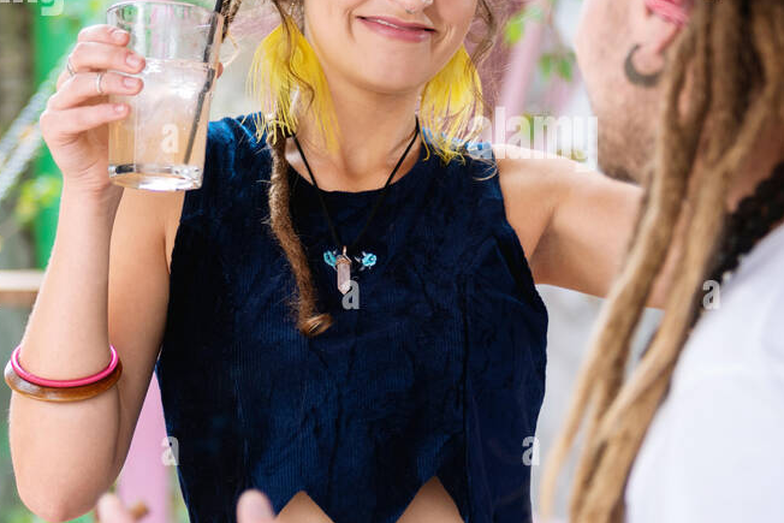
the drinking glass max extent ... 11 cm
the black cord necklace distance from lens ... 142 cm
